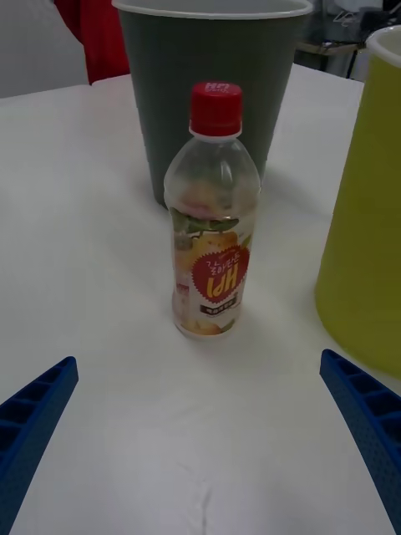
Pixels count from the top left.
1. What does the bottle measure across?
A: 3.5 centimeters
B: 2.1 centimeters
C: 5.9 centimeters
C: 5.9 centimeters
